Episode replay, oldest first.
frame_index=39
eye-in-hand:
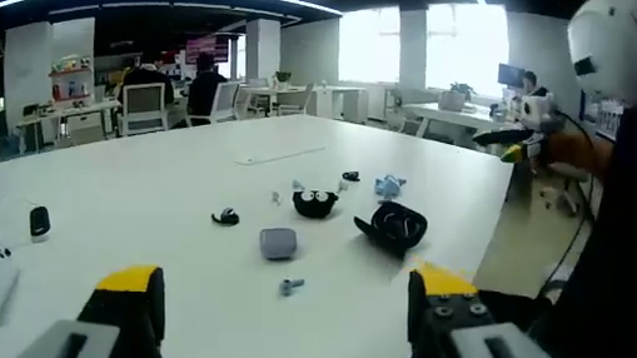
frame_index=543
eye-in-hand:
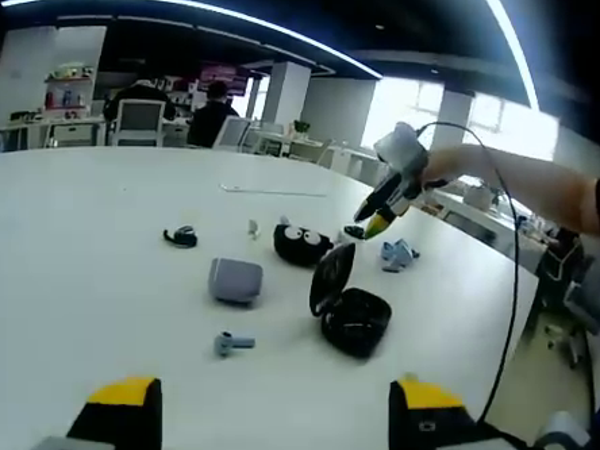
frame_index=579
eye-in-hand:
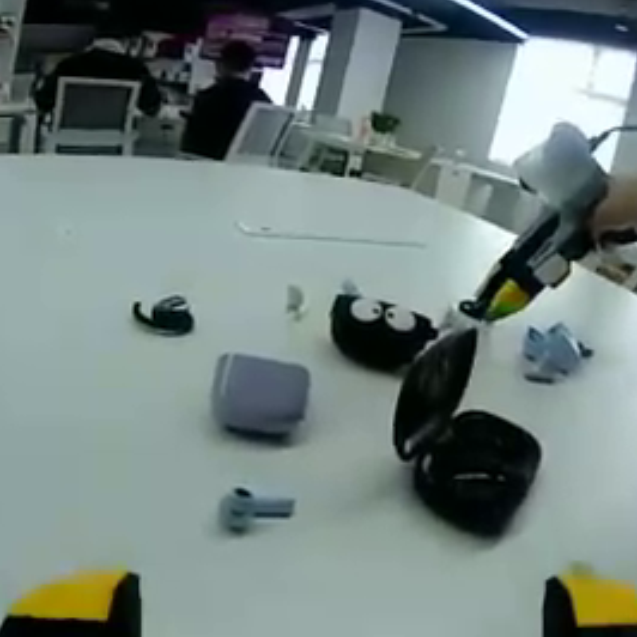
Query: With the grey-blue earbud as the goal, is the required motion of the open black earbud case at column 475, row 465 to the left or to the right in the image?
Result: left
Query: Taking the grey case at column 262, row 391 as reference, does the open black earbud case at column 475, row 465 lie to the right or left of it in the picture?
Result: right
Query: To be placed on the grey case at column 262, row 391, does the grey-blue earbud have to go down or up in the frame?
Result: up
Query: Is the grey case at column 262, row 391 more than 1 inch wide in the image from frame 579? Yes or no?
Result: yes
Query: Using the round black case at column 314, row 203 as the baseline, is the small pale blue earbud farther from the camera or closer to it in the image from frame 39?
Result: closer
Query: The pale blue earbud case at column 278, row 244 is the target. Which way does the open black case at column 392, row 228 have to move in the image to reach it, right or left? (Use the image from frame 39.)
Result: left
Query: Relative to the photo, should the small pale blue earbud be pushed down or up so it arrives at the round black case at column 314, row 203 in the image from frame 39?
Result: up
